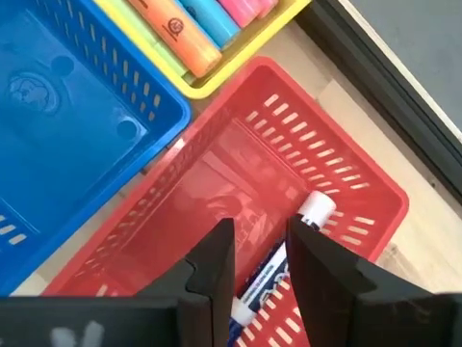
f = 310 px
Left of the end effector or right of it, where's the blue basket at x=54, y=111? left
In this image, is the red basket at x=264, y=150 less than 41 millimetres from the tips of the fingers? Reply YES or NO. NO
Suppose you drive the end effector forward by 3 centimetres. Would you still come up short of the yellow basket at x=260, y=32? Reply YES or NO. YES
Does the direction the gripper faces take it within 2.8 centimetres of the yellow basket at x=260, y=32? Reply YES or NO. NO
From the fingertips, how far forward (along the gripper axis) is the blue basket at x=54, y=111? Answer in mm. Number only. 81
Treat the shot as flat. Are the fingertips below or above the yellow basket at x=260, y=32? below
